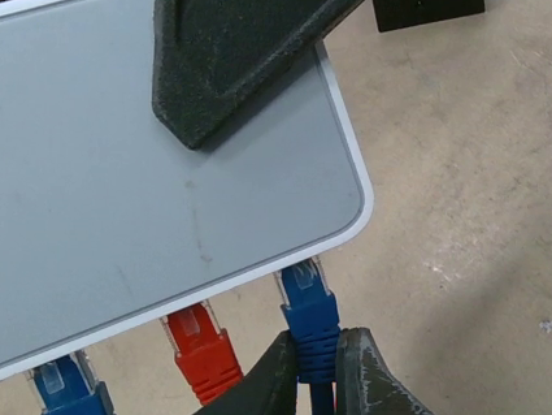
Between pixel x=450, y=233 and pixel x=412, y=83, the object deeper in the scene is pixel x=412, y=83.
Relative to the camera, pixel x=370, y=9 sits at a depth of 374 millimetres.
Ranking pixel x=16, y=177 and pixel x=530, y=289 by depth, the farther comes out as pixel x=530, y=289.
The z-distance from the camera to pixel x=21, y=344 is 119 millimetres.
